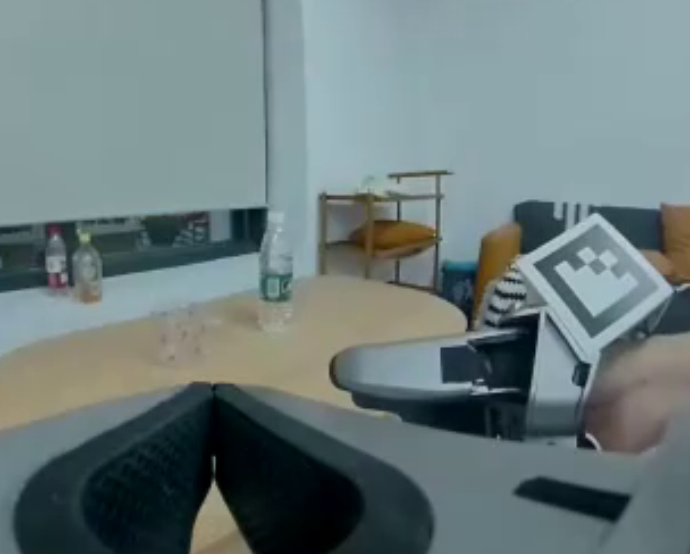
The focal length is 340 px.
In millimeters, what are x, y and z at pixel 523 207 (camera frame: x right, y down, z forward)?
(1003, -350, 1944)

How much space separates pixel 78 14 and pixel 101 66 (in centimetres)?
20.0

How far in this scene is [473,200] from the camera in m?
2.13

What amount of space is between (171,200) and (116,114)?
1.237 ft

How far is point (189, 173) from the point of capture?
116.4 centimetres

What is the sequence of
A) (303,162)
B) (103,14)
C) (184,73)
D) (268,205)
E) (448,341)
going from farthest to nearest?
(268,205)
(303,162)
(184,73)
(103,14)
(448,341)

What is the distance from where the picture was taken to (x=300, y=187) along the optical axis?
1.46 metres

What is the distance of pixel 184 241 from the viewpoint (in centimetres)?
143.8

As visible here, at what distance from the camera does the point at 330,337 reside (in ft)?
2.24

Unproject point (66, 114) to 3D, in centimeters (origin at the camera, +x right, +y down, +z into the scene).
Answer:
(-81.7, -49.2, 72.7)

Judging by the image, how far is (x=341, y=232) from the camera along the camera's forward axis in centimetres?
169.3

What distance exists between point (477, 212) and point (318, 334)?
1742mm

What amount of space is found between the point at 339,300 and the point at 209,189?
0.75 meters

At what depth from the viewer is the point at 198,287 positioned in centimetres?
112.4

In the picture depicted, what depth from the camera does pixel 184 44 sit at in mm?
1012

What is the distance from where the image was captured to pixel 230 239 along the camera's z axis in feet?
5.44

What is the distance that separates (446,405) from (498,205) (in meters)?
2.11

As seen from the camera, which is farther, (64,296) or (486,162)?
(486,162)

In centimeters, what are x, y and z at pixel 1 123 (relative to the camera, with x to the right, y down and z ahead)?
(-93.2, -41.8, 56.8)

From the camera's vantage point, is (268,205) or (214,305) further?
(268,205)

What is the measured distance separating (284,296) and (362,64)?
4.962ft

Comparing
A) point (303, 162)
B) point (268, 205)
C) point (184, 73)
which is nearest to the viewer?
point (184, 73)

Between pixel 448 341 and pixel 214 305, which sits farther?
pixel 214 305
